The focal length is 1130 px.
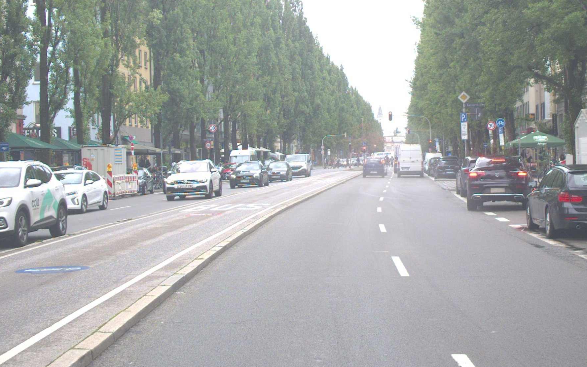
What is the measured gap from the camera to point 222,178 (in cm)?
4685

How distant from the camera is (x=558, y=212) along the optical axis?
21806mm

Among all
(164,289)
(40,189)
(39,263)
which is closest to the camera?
(164,289)

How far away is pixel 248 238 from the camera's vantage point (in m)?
21.1

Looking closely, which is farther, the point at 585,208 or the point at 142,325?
the point at 585,208

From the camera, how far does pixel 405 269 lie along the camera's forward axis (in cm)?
1545

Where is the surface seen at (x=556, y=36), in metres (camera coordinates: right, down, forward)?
(9.13, -5.05, 39.16)

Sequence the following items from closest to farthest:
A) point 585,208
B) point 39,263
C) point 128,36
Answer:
1. point 39,263
2. point 585,208
3. point 128,36

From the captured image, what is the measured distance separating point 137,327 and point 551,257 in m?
9.36

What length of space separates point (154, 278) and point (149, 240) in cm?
603

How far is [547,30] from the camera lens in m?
42.0

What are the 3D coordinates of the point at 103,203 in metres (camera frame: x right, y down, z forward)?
(-6.39, 0.68, 38.18)

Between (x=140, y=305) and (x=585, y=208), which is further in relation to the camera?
(x=585, y=208)

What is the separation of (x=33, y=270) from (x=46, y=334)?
611 cm

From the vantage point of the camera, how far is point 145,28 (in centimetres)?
7429

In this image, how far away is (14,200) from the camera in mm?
21488

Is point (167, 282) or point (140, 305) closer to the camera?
point (140, 305)

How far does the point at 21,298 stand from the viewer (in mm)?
12196

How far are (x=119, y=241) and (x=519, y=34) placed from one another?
26.3 m

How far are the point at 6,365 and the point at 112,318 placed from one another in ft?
7.44

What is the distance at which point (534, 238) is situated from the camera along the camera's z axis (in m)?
21.5

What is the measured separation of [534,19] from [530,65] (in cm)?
878

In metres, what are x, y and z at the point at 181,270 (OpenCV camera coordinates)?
(-1.43, 1.10, 14.43)
